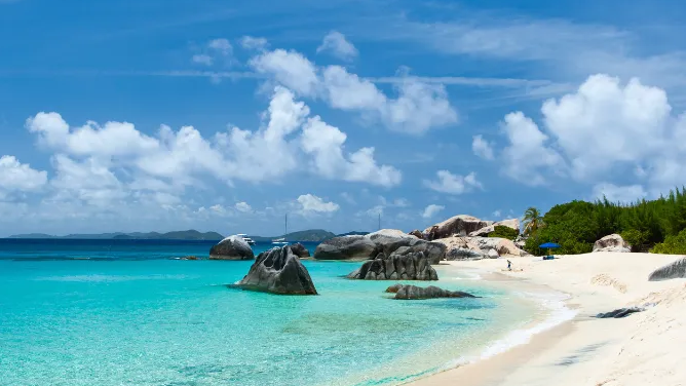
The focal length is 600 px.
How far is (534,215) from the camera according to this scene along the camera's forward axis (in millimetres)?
80019

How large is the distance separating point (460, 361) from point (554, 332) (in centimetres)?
451

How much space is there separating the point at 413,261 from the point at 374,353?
22000mm

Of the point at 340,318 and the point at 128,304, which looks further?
the point at 128,304

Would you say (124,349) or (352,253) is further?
(352,253)

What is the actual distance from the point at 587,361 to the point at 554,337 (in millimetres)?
3773

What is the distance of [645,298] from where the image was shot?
70.1 ft

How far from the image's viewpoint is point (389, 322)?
747 inches

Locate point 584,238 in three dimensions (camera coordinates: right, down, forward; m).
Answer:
(22.25, 4.42, 57.24)

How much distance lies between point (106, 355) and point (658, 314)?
12.3m

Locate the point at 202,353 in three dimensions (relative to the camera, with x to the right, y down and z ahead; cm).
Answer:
(-333, 381, 1372)

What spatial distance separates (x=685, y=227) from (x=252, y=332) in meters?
40.5

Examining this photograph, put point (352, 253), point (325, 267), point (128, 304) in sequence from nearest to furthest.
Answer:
point (128, 304), point (325, 267), point (352, 253)

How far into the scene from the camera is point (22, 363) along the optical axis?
12213 mm

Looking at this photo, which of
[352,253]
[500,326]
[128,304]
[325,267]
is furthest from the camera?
[352,253]

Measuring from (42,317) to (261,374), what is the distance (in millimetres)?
11697

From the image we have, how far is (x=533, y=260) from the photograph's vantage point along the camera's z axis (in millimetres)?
51140

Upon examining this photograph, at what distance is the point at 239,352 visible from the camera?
13.9 m

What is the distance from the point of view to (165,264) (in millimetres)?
59346

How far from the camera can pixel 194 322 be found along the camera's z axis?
18.7 metres

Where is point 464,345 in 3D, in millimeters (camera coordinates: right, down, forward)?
(2971, 3805, 14859)

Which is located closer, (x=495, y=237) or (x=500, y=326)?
(x=500, y=326)

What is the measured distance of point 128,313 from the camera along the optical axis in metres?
20.8
